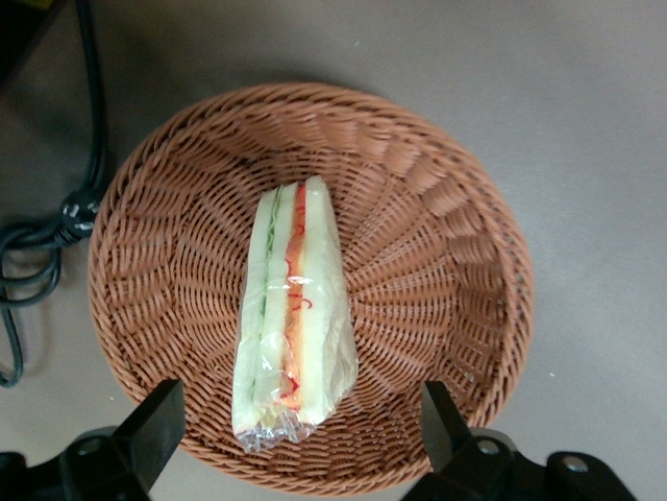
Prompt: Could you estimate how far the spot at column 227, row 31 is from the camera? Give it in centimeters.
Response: approx. 26.4 centimeters

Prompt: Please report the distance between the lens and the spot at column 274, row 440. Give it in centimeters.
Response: approx. 20.2 centimeters

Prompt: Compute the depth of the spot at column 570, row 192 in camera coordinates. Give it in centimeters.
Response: approx. 27.4 centimeters

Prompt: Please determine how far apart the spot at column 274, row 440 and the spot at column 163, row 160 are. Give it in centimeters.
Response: approx. 17.3 centimeters

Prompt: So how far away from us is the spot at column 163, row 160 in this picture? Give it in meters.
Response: approx. 0.244 meters

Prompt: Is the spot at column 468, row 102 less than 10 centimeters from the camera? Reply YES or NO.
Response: NO

